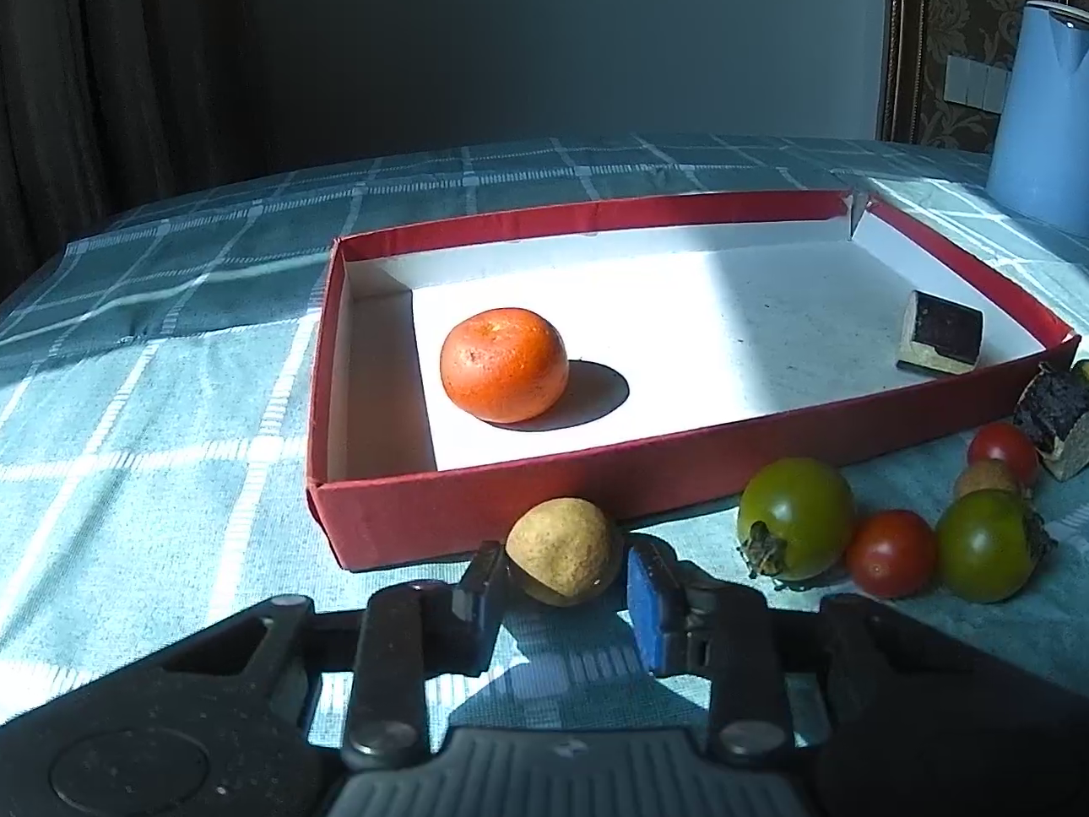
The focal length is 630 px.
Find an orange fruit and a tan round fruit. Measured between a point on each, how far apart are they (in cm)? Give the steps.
Orange fruit: pixel (504, 362), depth ≈ 20.7 cm
Tan round fruit: pixel (566, 545), depth ≈ 14.6 cm
Gap in the image plane ≈ 5.1 cm
Depth gap = 20.7 − 14.6 = 6.1 cm
Total distance = √(gap in the image plane² + depth gap²) = √(5.1² + 6.1²) = 8.0 cm
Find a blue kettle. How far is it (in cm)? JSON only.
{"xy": [1058, 145], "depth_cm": 43.6}
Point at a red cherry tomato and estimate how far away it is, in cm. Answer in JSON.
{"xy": [893, 549], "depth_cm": 15.1}
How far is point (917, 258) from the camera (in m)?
0.327
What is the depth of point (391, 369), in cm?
25.6
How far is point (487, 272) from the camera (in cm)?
32.2
